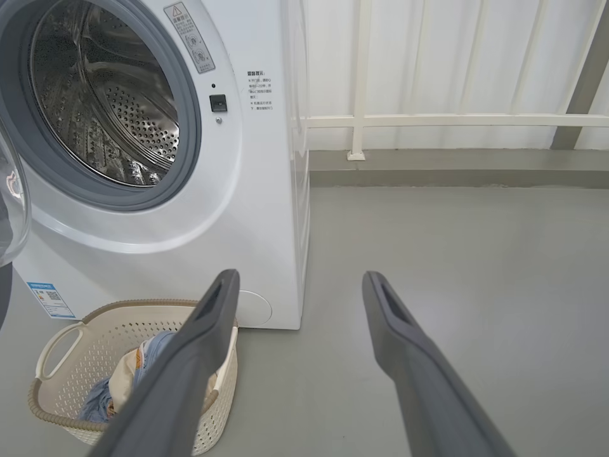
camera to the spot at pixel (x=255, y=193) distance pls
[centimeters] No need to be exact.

Approximately 48 centimeters.

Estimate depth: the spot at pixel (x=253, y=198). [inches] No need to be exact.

The spot at pixel (x=253, y=198) sits about 19 inches away.

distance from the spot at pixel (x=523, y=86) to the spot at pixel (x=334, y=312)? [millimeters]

1109 millimeters

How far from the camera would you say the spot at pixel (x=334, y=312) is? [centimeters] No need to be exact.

The camera is 71 centimeters from the spot at pixel (x=334, y=312).

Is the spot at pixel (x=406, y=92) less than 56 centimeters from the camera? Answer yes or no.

no

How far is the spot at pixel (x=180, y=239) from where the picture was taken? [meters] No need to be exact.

Maybe 0.54 meters.

